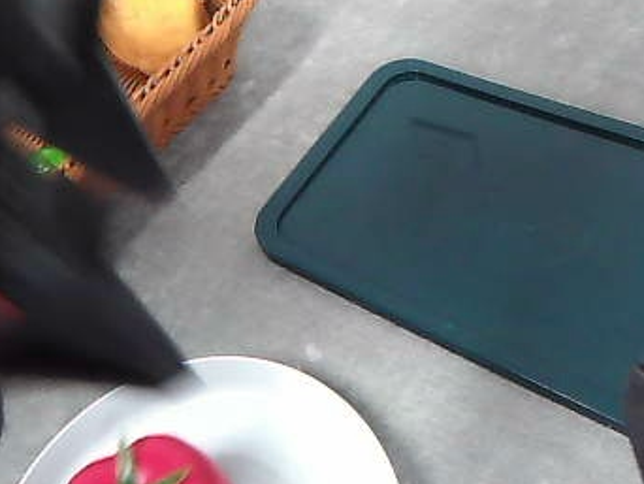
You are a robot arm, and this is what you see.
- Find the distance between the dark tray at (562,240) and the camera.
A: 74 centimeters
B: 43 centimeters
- B
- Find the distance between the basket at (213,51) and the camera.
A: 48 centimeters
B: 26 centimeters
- A
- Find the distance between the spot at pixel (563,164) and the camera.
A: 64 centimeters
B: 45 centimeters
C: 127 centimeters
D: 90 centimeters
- B
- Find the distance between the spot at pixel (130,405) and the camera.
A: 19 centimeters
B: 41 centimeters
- B
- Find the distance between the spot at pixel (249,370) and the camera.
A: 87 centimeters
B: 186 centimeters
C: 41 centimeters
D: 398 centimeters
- C
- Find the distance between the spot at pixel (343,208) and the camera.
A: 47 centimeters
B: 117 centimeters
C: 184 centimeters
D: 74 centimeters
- A
